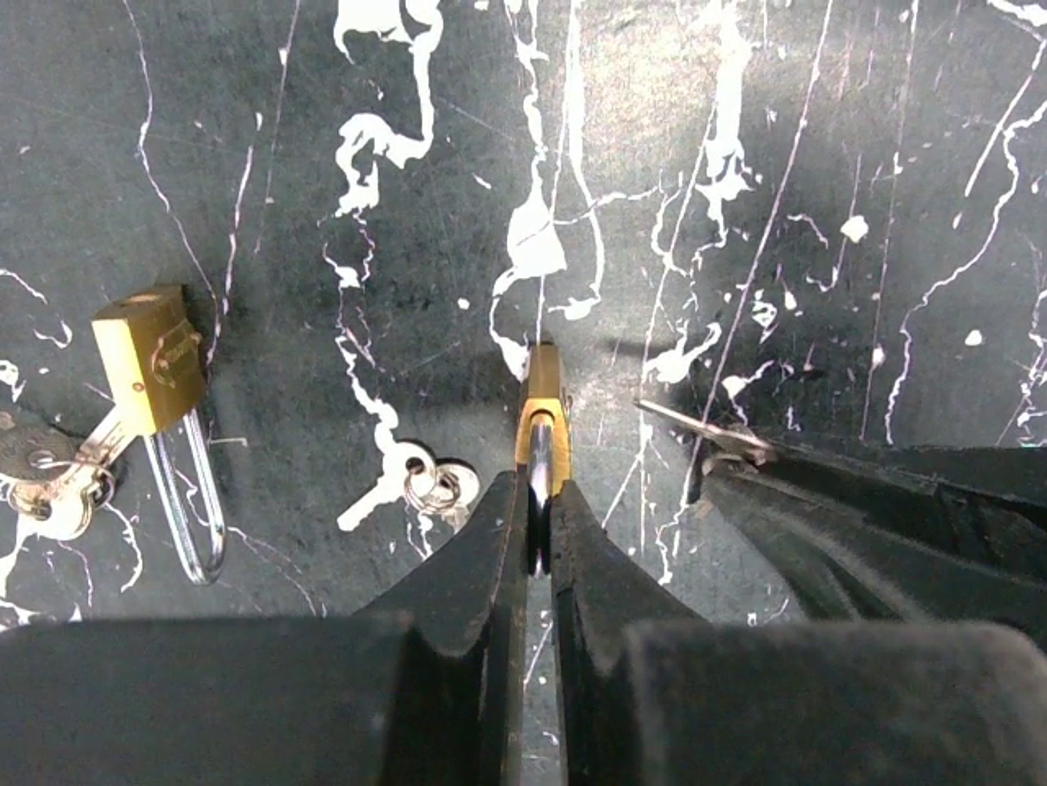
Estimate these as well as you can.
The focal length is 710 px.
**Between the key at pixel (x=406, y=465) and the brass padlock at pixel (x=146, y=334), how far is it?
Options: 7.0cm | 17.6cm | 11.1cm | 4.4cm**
7.0cm

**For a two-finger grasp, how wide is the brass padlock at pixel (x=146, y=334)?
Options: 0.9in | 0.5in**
0.9in

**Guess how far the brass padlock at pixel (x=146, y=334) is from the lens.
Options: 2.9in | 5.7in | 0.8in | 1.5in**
5.7in

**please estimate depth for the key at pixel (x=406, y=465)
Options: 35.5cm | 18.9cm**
18.9cm

